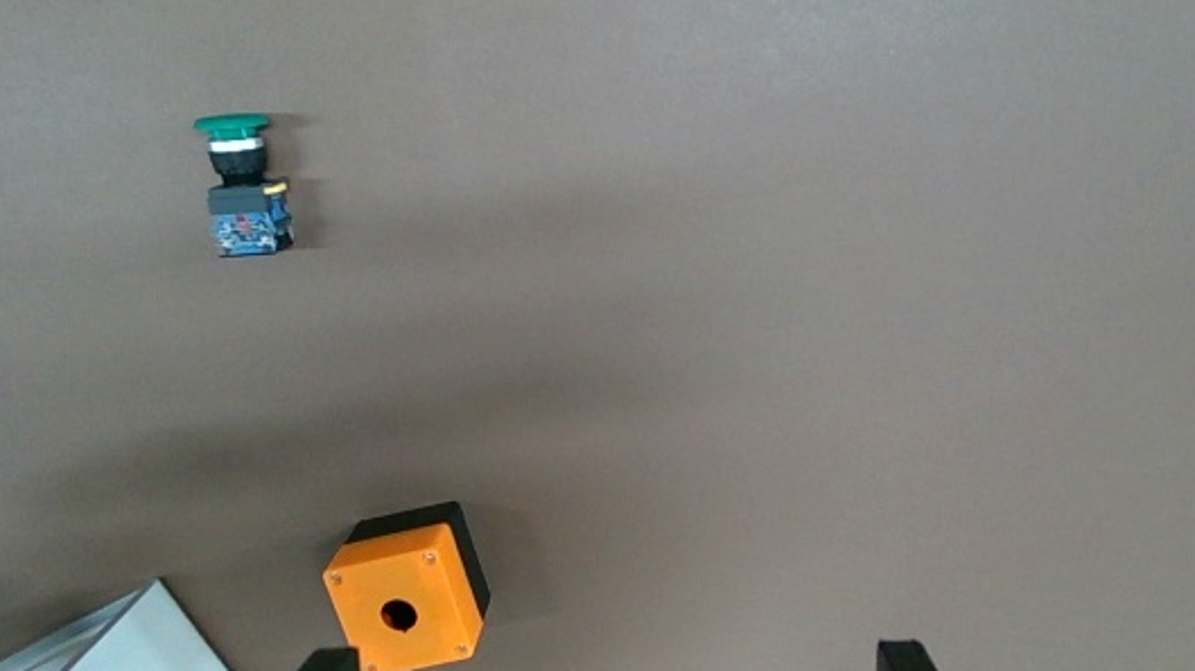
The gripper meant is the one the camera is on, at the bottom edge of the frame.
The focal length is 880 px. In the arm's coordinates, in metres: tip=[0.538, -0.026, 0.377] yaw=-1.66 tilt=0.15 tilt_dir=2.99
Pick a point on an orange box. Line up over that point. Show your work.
Orange box: at (410, 595)
Going straight down, the gripper lands at: (659, 274)
Offset right in the image ~ -0.151 m
Offset up in the image ~ -0.179 m
Image right, in the arm's axes = (cos(yaw), sin(yaw)) = (cos(-1.66), sin(-1.66)) = (-0.089, -0.996)
Image up, in the arm's axes = (-sin(yaw), cos(yaw)) = (0.996, -0.089)
Move = offset right * image right + offset up * image up = -0.151 * (-0.089, -0.996) + (-0.179) * (0.996, -0.089) = (-0.165, 0.166) m
Target = tip + move = (0.538, -0.026) + (-0.165, 0.166) = (0.373, 0.140) m
Length of the move = sqrt((-0.165)**2 + 0.166**2) = 0.234 m
Already lined up (within 0.02 m)? 0.234 >= 0.02, so no
